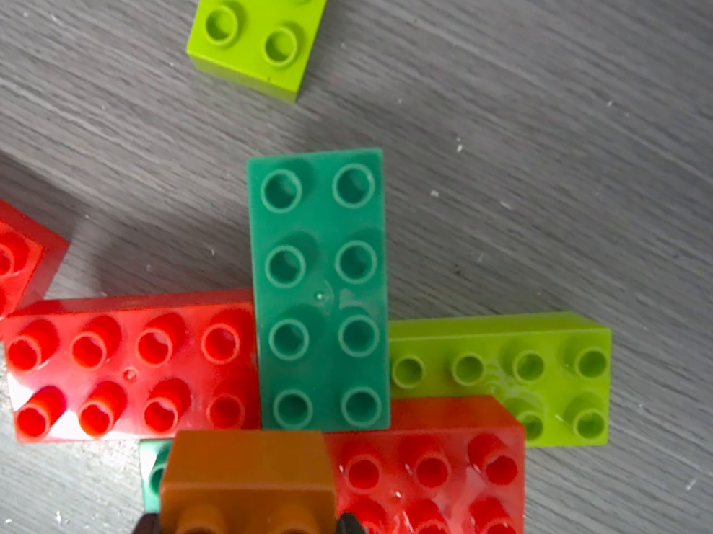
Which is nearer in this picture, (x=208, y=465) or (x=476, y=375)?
(x=208, y=465)

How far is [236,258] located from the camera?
5.90 inches

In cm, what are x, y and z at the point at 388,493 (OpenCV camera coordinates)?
(0.6, 5.3, 12.6)

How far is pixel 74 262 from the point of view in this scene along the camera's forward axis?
0.142 m

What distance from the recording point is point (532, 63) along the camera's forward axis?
15.6cm

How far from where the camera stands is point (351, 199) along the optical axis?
11.5 cm

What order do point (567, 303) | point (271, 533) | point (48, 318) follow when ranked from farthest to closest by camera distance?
point (567, 303) → point (48, 318) → point (271, 533)

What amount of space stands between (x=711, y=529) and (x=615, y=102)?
5.12 inches

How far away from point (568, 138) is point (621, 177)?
0.063 ft

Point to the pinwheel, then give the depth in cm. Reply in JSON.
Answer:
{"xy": [323, 288], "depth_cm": 11.7}

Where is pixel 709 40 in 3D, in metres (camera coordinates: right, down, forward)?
(0.097, -0.060, 0.162)

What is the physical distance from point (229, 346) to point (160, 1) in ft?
0.325

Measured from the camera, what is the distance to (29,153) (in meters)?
0.136

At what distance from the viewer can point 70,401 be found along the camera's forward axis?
11.3 cm

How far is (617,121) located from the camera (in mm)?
162

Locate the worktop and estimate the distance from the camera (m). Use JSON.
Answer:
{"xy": [710, 48], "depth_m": 0.163}

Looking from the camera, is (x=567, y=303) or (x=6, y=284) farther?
(x=567, y=303)

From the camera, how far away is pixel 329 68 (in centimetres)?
14.6

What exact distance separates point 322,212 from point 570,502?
12.8 cm
